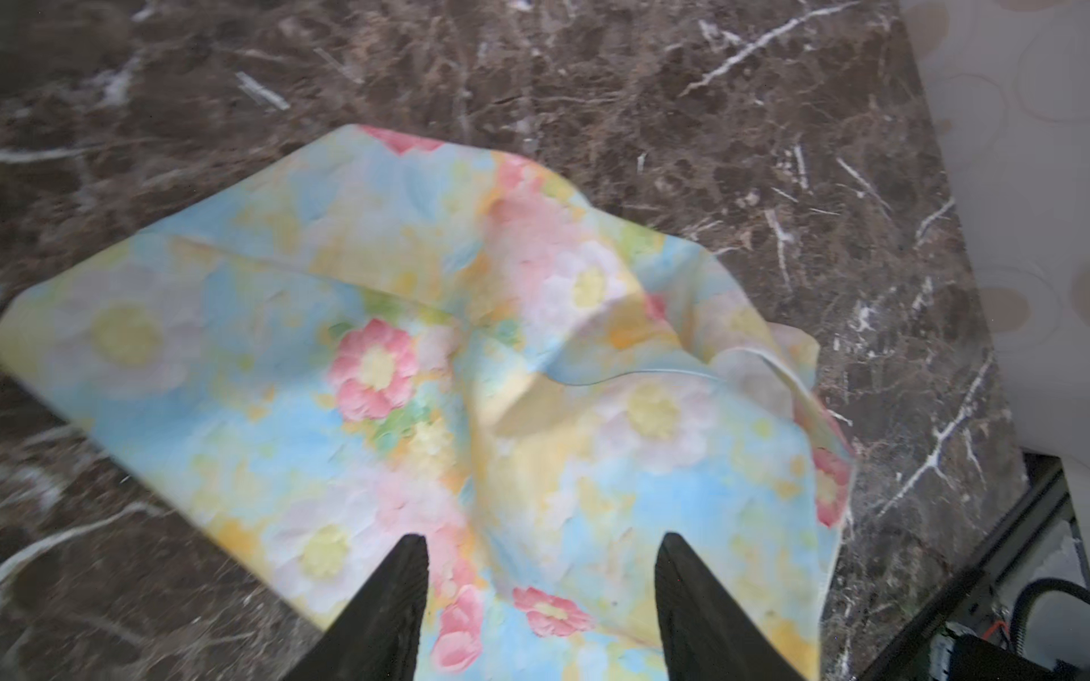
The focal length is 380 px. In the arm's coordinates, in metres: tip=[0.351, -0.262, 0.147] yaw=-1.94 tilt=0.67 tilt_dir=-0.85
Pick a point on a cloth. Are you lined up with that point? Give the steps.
Cloth: at (392, 346)
Where the gripper would land if lowered vertically: (458, 466)
Error right in the image ≈ -0.036 m
Error up in the image ≈ 0.061 m
Image right, in the arm's axes = (cos(yaw), sin(yaw)) = (cos(-1.94), sin(-1.94)) = (-0.361, -0.933)
Image up, in the arm's axes = (-sin(yaw), cos(yaw)) = (0.933, -0.361)
Move = error right * image right + error up * image up = -0.036 * (-0.361, -0.933) + 0.061 * (0.933, -0.361) = (0.070, 0.012) m
Target = tip + move = (0.351, -0.262) + (0.070, 0.012) = (0.421, -0.250) m
Length of the move = sqrt(0.070^2 + 0.012^2) = 0.071 m
Lined up (within 0.02 m)? 0.071 >= 0.02, so no
